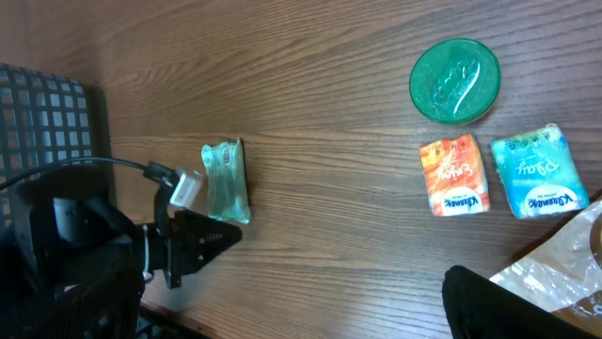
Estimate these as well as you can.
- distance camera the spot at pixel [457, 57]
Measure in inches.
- about 9.2 inches
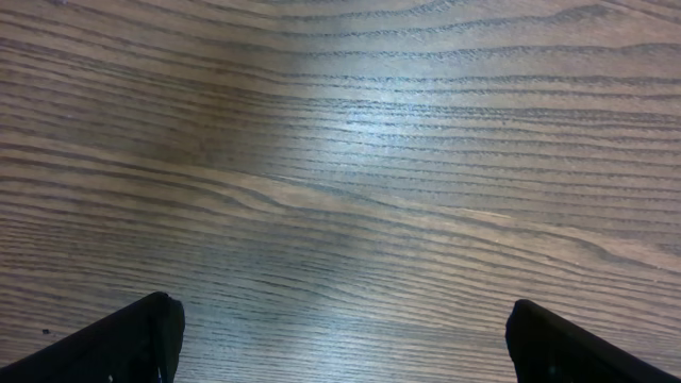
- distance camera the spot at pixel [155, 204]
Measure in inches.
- about 6.8 inches
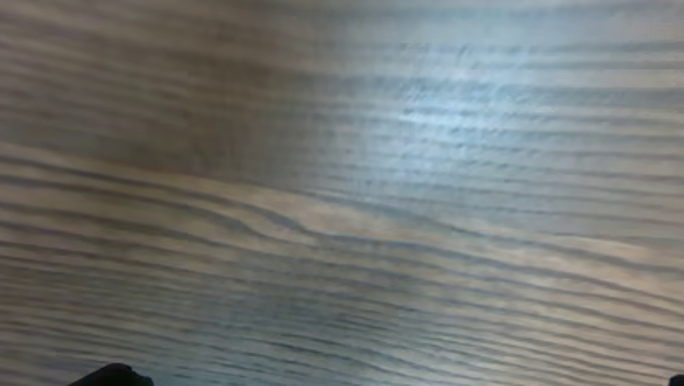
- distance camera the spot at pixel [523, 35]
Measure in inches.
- about 7.3 inches
